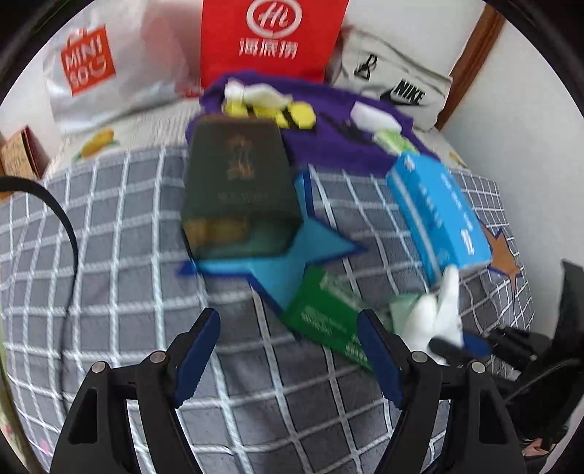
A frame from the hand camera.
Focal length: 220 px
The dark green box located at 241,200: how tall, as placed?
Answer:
Around 6.2 cm.
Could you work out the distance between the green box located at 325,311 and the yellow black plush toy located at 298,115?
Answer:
Around 22.9 cm.
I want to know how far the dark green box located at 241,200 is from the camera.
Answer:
Around 13.3 cm.
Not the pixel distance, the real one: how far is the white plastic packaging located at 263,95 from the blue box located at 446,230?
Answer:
Around 24.9 cm.
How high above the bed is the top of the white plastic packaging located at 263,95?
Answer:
Around 6.6 cm.
